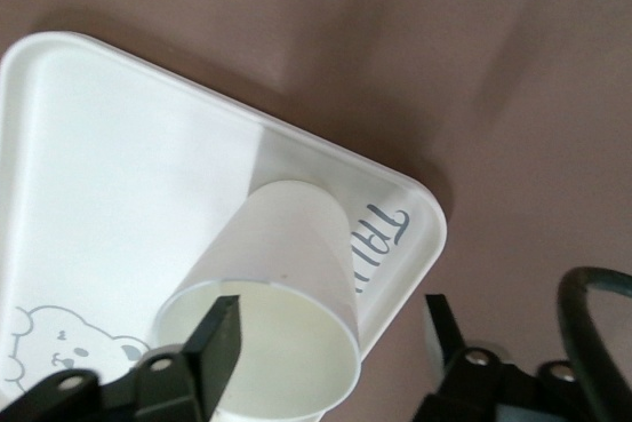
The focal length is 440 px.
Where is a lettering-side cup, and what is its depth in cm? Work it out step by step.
Location: (280, 254)
Endpoints: (207, 248), (359, 371)
Apparent size = √((359 - 207)² + (371 - 248)²) = 196 px
True size ≈ 7.2 cm
Depth = focal length × true size / apparent size = 440 × 7.2 / 196 = 16.2 cm
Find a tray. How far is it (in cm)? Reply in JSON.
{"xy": [125, 162], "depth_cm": 22.1}
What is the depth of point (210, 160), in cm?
21.8
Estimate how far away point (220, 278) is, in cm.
14.2
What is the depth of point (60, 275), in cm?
25.9
